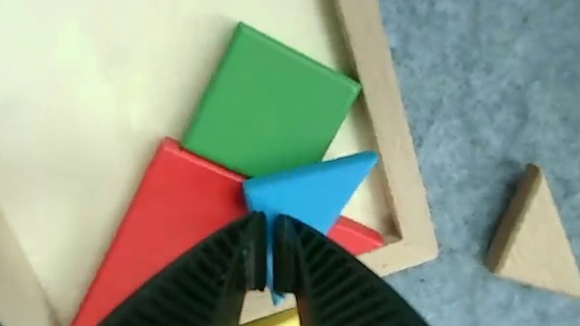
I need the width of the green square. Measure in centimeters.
3 cm.
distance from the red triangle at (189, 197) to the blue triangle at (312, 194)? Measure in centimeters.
3 cm.
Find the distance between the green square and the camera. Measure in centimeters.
12 cm.
